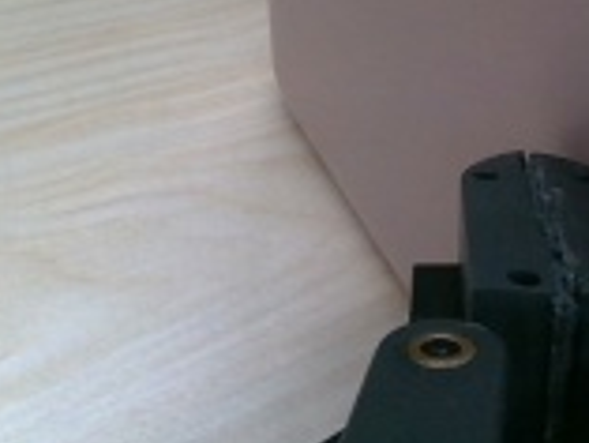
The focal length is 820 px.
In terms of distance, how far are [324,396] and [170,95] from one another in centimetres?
9.2

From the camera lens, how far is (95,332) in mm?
178

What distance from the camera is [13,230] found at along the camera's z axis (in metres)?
0.194

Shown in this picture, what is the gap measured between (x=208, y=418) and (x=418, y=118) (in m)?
0.072

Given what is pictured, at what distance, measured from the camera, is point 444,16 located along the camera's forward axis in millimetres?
114

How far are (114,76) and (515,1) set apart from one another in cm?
14.8

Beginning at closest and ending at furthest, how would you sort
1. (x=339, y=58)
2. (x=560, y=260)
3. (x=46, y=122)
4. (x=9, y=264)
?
(x=560, y=260) → (x=339, y=58) → (x=9, y=264) → (x=46, y=122)

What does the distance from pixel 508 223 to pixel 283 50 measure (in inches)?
4.55

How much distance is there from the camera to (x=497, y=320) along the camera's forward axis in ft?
0.257

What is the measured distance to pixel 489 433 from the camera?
0.203ft

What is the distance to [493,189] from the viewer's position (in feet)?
0.315

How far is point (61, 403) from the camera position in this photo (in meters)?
0.169

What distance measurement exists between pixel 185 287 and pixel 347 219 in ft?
0.128

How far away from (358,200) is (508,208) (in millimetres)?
96

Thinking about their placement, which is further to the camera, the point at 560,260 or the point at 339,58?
the point at 339,58

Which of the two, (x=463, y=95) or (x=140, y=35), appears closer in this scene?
(x=463, y=95)

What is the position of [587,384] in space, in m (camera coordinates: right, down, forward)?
(0.029, 0.016, 0.077)

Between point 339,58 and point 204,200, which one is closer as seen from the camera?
point 339,58

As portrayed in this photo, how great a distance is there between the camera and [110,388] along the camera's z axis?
17.1 centimetres

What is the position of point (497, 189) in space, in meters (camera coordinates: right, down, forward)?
(0.024, -0.004, 0.096)

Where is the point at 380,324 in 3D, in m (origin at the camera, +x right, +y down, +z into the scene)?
(0.019, 0.022, 0.177)

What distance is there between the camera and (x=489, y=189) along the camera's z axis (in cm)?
9.6

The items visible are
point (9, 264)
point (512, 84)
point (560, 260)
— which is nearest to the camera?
point (560, 260)
